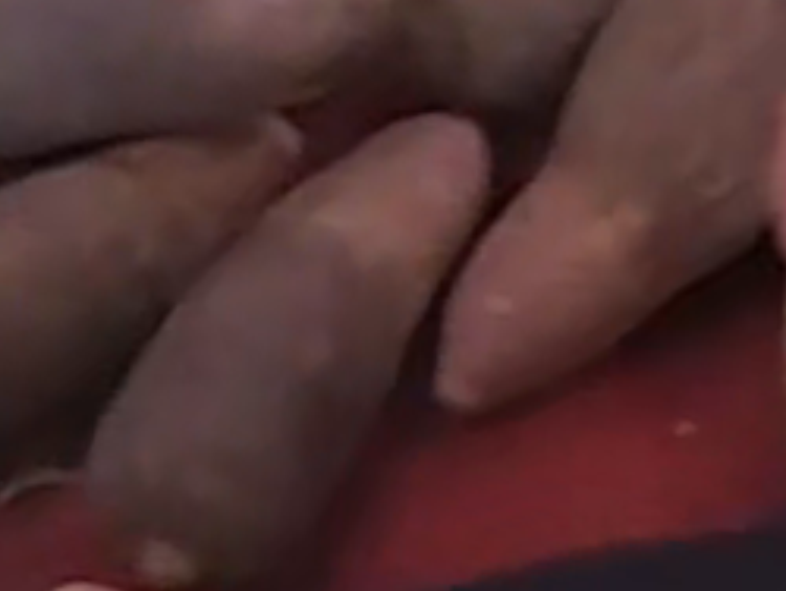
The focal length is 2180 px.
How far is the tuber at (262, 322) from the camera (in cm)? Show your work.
Opposite edges: (429, 115), (145, 582)
Physical span: about 17.3 cm
Span in pixels = sqrt((429 - 145)^2 + (582 - 115)^2) = 547 px
Distance from the camera = focal length * physical span / span in pixels = 2180 * 17.3 / 547 = 68.9 cm
